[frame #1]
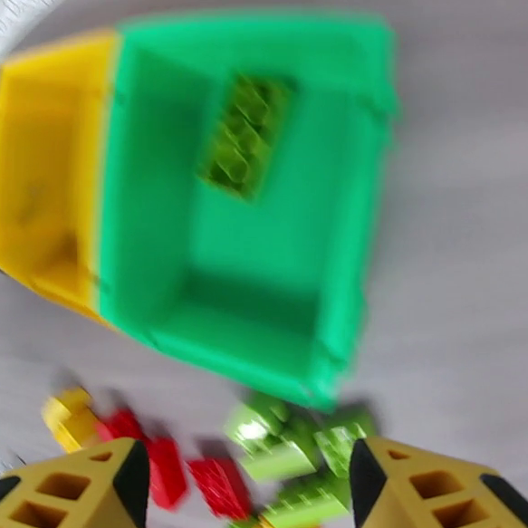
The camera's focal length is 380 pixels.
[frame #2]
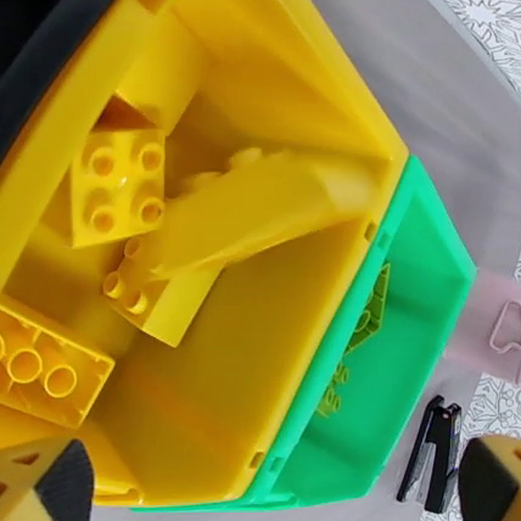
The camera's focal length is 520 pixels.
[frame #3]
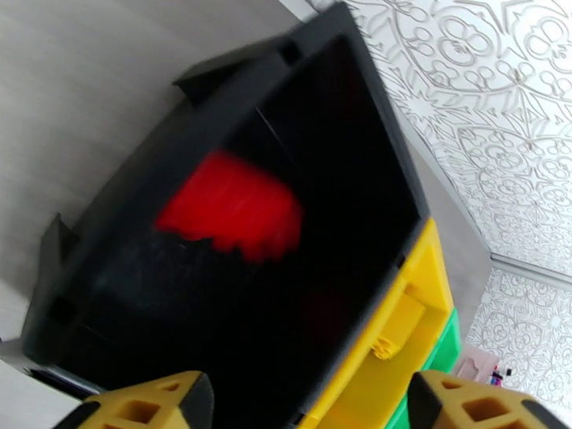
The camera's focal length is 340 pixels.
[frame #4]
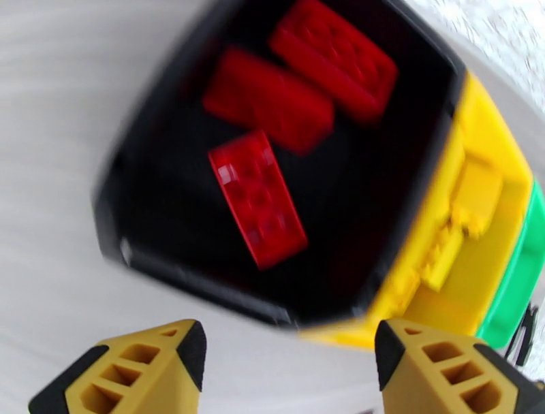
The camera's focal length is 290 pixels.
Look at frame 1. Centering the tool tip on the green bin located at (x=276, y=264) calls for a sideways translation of 1.0 cm to the right.
